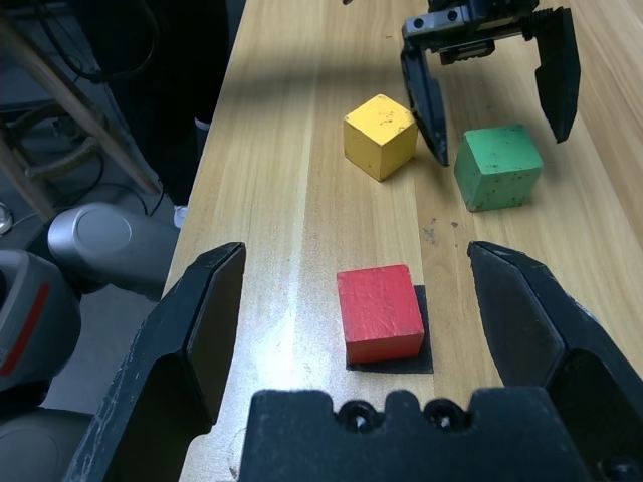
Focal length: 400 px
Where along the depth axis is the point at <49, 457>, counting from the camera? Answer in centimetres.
33.4
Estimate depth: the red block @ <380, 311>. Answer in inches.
7.7
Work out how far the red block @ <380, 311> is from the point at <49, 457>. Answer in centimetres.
33.0
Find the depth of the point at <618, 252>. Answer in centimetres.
24.1
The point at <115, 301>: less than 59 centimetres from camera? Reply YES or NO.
NO
